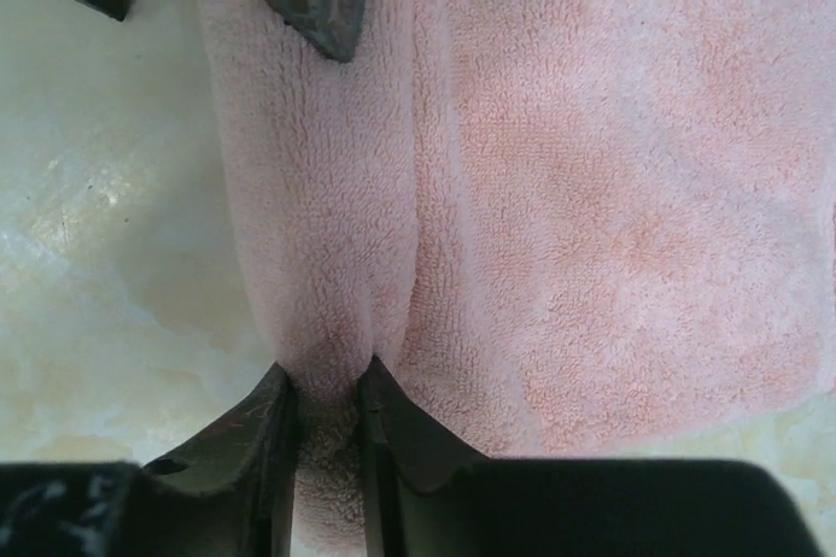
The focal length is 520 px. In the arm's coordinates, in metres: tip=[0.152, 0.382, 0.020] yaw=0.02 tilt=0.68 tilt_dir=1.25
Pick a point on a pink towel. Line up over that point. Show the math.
Pink towel: at (543, 193)
Where the gripper would land: (332, 364)
Error right in the picture ≈ 0.060 m
Error up in the picture ≈ 0.048 m
Picture right, in the arm's axes = (cos(yaw), sin(yaw)) = (cos(0.02), sin(0.02)) = (1.000, 0.020)
Picture up, in the arm's axes = (-sin(yaw), cos(yaw)) = (-0.020, 1.000)
Move = error right * picture right + error up * picture up = 0.060 * (1.000, 0.020) + 0.048 * (-0.020, 1.000) = (0.059, 0.049) m
New position = tip + move = (0.152, 0.382) + (0.059, 0.049) = (0.211, 0.431) m
Distance to move = sqrt(0.059^2 + 0.049^2) = 0.077 m
Already lined up (within 0.02 m)? 0.077 >= 0.02, so no
